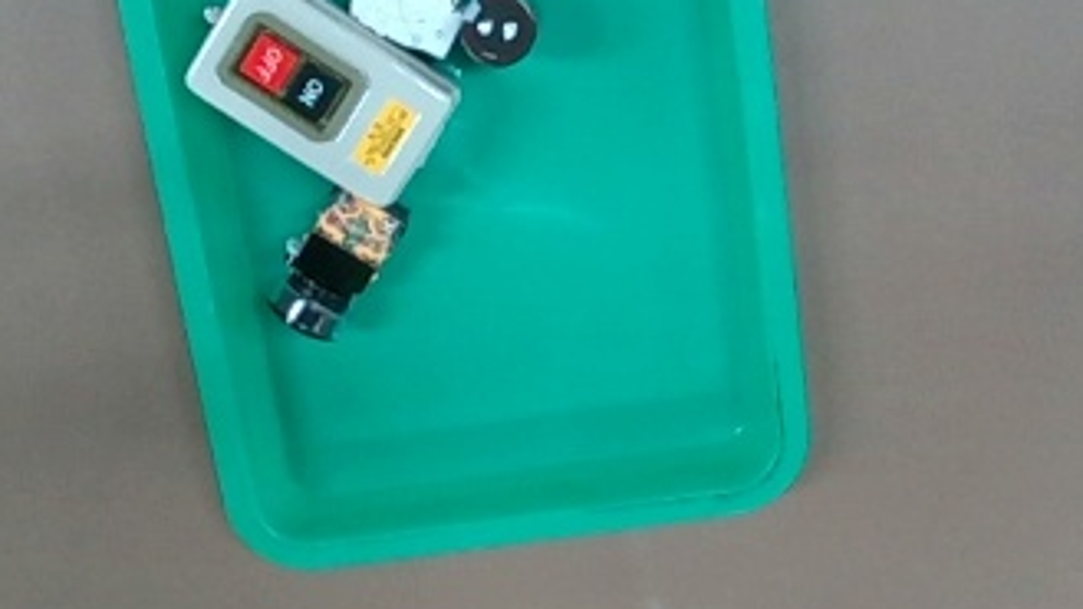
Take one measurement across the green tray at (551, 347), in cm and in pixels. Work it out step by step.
True span ≈ 26.2 cm
Edges: (162, 206), (778, 119)
Apparent span = sqrt((778 - 162)^2 + (206 - 119)^2) = 622 px
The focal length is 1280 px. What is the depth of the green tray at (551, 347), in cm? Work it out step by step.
Depth = focal length * true span / apparent span = 1280 * 26.2 / 622 = 53.9 cm
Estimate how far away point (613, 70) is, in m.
0.556
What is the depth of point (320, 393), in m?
0.590
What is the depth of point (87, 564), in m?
0.611
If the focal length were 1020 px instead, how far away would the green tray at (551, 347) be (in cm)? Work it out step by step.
Depth = focal length * true span / apparent span = 1020 * 26.2 / 622 = 43.0 cm
